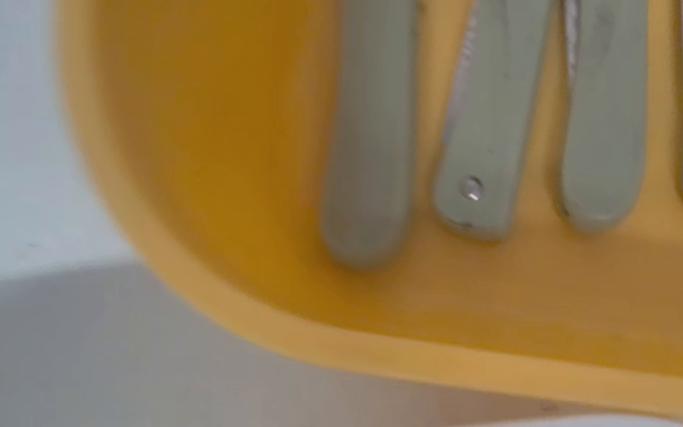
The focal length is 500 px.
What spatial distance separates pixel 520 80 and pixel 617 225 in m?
0.05

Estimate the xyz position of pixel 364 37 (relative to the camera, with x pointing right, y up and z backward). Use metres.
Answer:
(0.009, 0.045, -0.154)

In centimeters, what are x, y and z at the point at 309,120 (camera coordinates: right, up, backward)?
(-0.7, 2.3, -15.3)

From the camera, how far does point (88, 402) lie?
147mm

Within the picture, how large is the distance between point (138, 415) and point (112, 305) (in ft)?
0.10

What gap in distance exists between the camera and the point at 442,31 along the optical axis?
0.15 m

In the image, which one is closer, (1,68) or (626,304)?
(626,304)

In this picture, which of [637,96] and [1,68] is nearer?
[637,96]

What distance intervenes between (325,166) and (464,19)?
0.06 meters

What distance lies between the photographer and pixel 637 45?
0.447ft

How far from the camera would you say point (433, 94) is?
0.483ft

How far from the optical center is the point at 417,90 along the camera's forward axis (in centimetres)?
14.8

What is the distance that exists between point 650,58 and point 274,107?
10.7cm

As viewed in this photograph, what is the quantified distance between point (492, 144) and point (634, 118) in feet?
0.13

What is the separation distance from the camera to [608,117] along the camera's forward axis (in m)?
0.13

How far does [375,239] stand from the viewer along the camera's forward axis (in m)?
0.14

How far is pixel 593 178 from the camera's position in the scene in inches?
5.12

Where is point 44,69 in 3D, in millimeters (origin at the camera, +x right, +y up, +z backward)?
(-80, 35, -172)

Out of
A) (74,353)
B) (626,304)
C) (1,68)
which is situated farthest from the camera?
(1,68)

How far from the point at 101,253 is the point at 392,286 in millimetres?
81

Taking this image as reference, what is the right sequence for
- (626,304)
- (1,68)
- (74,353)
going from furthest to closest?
1. (1,68)
2. (74,353)
3. (626,304)

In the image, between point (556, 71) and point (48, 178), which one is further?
point (48, 178)

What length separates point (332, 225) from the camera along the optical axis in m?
0.14
